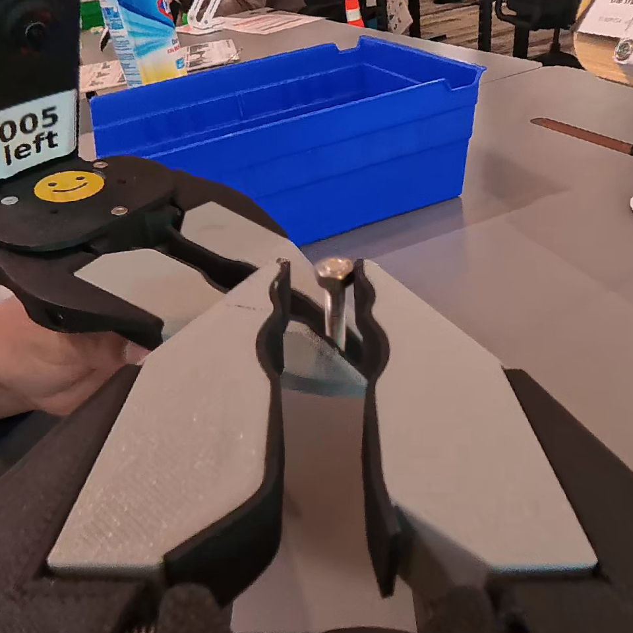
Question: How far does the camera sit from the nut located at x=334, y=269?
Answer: 0.144m.

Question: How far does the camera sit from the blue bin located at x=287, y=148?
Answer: 0.364m.

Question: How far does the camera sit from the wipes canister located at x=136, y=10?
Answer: 0.673m.

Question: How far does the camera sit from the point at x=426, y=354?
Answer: 0.098m.

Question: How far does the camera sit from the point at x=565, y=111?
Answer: 0.580m.

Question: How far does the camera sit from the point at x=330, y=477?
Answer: 0.247m.

